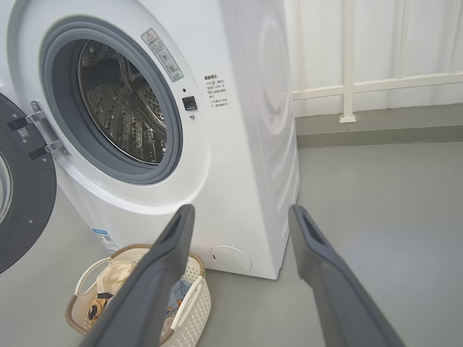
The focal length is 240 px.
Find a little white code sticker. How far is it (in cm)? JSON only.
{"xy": [151, 39], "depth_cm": 34.2}
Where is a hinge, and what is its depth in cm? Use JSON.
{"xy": [37, 118], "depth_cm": 50.5}
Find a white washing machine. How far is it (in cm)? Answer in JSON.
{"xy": [151, 77], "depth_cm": 37.3}
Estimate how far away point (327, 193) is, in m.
0.79
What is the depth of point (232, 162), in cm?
38.9
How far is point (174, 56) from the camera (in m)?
0.34
